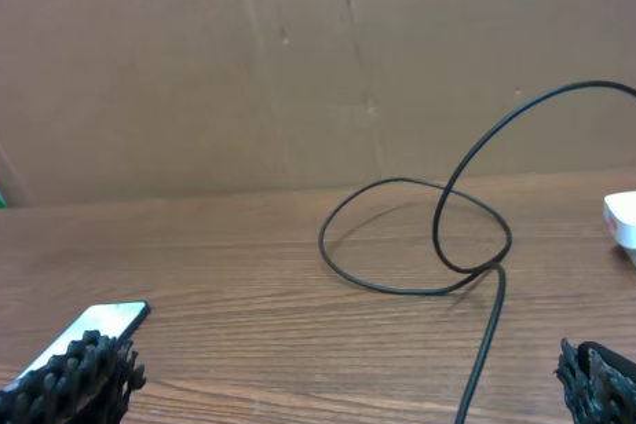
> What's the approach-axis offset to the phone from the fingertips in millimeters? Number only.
282
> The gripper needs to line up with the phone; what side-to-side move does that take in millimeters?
left by 242
